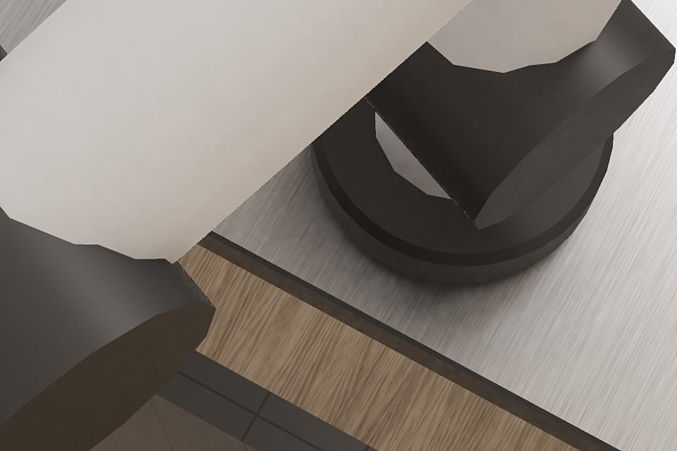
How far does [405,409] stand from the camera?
1.427 m

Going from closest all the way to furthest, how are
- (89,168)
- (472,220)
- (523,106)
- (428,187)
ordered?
(89,168) → (523,106) → (472,220) → (428,187)

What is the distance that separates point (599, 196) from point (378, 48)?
31.7 cm

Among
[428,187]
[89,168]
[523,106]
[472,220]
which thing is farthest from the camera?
[428,187]

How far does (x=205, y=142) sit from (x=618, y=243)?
334 mm

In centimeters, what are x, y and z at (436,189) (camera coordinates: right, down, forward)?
(3.9, -1.4, 71.8)

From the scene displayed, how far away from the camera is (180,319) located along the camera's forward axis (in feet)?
1.591

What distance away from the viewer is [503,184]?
24.27 inches

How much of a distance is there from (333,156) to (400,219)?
0.123 ft

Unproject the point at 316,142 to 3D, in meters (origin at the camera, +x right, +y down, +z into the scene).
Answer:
(-0.009, -0.034, 0.734)

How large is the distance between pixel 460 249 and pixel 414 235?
0.019 meters

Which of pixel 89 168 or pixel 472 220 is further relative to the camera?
pixel 472 220

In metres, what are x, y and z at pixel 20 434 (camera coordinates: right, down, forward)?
(-0.082, 0.054, 0.467)

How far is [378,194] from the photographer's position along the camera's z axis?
726 mm

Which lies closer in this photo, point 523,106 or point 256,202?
point 523,106

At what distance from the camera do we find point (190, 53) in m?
0.454

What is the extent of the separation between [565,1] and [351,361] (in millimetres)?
892

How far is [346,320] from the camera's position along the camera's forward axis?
30.21 inches

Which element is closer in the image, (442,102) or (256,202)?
(442,102)

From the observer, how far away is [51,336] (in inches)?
17.78

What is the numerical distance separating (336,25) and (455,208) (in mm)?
278

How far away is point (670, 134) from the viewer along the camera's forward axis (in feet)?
2.534

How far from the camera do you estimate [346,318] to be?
0.765 m
